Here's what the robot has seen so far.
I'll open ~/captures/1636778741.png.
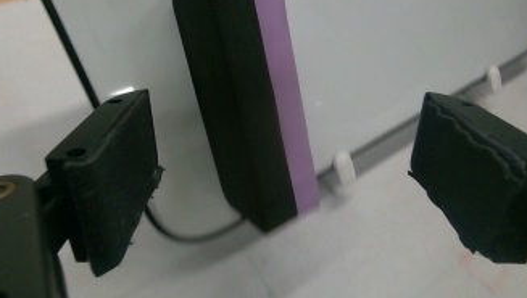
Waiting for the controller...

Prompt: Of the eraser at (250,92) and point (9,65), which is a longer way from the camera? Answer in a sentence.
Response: It would be point (9,65).

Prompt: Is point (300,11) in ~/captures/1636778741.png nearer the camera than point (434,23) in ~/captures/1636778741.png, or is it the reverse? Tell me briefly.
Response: Point (300,11) in ~/captures/1636778741.png.

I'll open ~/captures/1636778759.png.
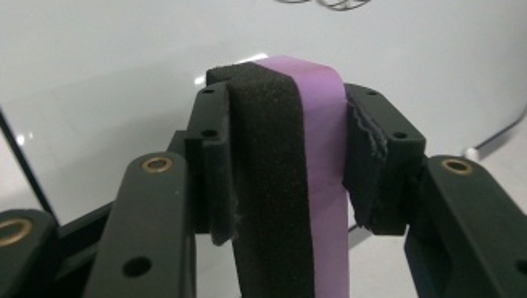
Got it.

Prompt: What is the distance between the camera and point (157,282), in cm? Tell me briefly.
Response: Approximately 5.0 cm.

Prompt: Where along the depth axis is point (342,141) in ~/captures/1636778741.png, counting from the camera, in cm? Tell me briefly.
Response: Somewhere near 22.1 cm.

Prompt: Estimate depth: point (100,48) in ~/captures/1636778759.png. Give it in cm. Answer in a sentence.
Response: Point (100,48) in ~/captures/1636778759.png sits about 14.5 cm away.

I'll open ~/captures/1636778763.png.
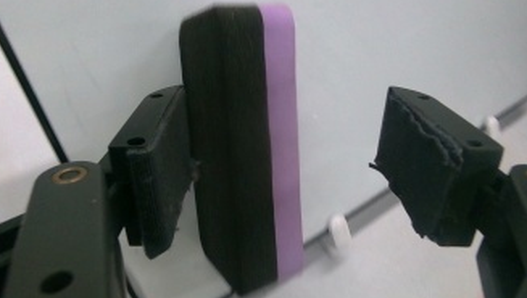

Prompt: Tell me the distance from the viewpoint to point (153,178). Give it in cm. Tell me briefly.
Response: About 7.9 cm.

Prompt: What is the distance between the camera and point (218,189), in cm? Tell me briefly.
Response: Approximately 12.7 cm.

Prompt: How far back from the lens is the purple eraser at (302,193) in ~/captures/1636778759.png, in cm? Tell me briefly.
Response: About 10.3 cm.

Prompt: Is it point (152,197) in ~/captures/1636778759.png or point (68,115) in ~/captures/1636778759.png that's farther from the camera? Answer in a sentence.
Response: Point (68,115) in ~/captures/1636778759.png is further.

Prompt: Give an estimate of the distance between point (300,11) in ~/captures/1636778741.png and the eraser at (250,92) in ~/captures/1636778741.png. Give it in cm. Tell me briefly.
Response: Close to 7.9 cm.

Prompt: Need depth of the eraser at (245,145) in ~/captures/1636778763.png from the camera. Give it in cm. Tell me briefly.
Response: 12.5 cm or so.

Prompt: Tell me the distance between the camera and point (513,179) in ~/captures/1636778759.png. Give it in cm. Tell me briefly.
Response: Maybe 31.9 cm.

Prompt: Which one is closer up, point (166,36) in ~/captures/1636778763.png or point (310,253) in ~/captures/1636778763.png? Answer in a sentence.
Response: Point (166,36) in ~/captures/1636778763.png is the nearer one.

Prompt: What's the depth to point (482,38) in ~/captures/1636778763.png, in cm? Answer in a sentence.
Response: The camera is 26.3 cm from point (482,38) in ~/captures/1636778763.png.

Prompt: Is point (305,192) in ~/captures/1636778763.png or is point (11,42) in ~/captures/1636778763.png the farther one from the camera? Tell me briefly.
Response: Probably point (305,192) in ~/captures/1636778763.png.

